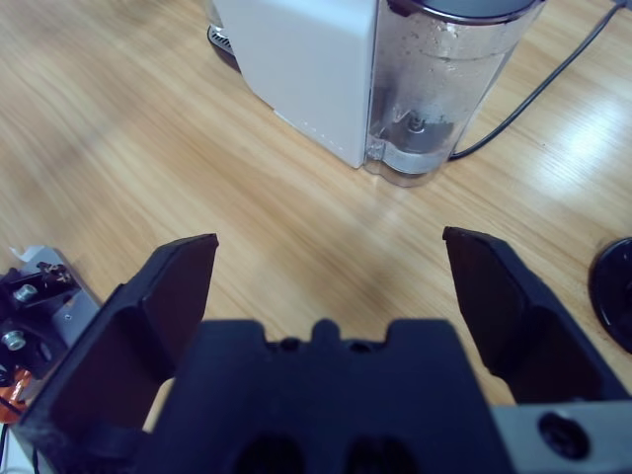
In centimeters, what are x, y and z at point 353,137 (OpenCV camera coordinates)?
(2.6, -10.2, 26.4)

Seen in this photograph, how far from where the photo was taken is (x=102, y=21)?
1.367 ft

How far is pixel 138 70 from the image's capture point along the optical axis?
37.7 cm

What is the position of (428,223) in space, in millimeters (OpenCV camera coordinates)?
(101, -27, 285)

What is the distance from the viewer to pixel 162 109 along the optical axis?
353 millimetres

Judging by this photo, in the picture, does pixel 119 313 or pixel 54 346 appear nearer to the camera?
pixel 119 313

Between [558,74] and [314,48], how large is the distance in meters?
0.305

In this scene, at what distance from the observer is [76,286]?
0.277 metres

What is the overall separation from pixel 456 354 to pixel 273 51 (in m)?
0.283

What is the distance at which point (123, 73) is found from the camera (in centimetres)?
37.8

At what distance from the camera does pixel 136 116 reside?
0.353m

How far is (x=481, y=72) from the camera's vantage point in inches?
6.85

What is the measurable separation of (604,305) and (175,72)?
523 millimetres

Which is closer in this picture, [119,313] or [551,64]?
[119,313]

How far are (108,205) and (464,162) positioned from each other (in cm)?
38.1

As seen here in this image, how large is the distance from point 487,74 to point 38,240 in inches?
17.34

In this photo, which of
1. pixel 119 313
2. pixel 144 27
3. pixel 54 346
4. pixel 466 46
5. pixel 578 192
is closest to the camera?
pixel 119 313

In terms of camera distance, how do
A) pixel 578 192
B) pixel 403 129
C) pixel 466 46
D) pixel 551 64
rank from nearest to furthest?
pixel 466 46 < pixel 403 129 < pixel 578 192 < pixel 551 64

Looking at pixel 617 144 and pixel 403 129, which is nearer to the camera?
pixel 403 129

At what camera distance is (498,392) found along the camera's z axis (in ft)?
0.728

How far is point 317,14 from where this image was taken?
0.602 feet

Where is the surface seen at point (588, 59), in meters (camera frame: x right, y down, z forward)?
(0.312, -0.227, 0.332)

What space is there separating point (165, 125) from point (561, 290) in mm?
446
